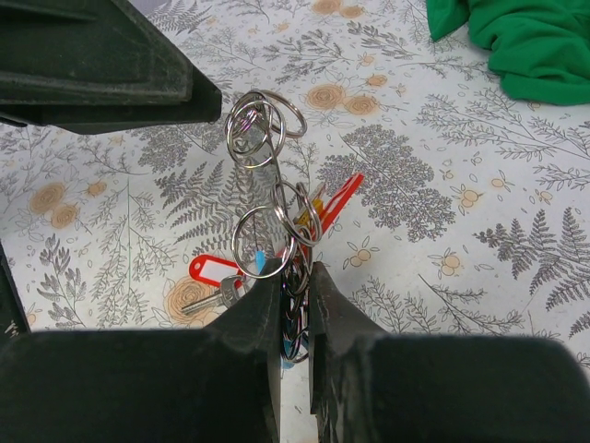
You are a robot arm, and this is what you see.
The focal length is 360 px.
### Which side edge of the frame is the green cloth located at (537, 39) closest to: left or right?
right

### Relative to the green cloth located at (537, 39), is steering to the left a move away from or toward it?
away from

